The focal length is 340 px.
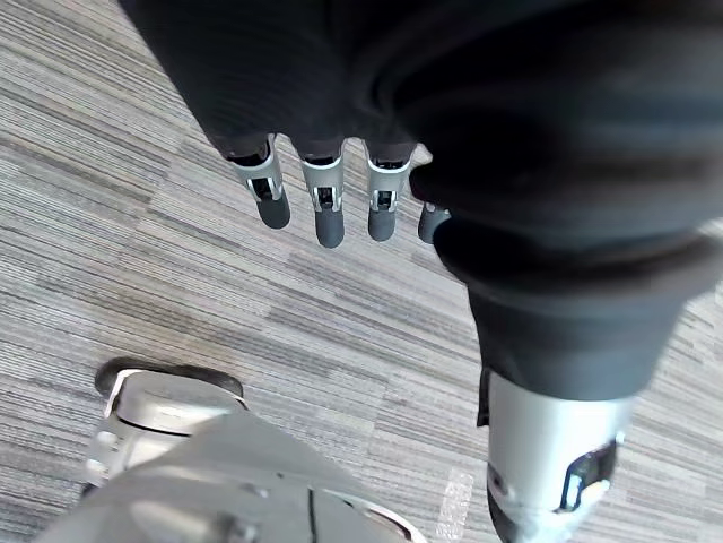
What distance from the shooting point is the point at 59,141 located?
0.49 m

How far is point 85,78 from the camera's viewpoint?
1.661ft

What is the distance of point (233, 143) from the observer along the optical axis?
113 millimetres

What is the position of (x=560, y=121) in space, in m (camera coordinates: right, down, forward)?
(0.026, -0.022, 0.047)

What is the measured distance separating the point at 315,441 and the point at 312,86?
607 millimetres

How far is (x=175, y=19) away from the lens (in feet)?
0.21

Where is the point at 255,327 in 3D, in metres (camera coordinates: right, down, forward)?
(-0.190, 0.075, 0.564)

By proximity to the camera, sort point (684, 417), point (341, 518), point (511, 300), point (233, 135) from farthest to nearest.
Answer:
point (684, 417) → point (341, 518) → point (233, 135) → point (511, 300)

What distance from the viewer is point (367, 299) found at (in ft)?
2.09

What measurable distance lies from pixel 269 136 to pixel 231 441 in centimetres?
26.1

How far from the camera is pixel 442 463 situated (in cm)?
66.4

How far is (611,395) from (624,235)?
0.117 ft

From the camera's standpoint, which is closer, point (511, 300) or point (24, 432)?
point (511, 300)

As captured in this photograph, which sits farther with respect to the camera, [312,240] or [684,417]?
[684,417]

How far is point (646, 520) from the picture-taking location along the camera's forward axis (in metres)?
0.82

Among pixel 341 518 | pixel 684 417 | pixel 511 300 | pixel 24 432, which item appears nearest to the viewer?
pixel 511 300

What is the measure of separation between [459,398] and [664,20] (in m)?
0.71

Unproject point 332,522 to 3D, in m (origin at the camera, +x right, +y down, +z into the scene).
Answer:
(-0.023, 0.142, 0.203)

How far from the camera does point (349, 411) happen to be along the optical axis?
611mm

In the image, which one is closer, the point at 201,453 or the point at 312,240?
the point at 201,453

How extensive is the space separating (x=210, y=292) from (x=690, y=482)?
1.25 metres

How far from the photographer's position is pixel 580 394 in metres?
0.07
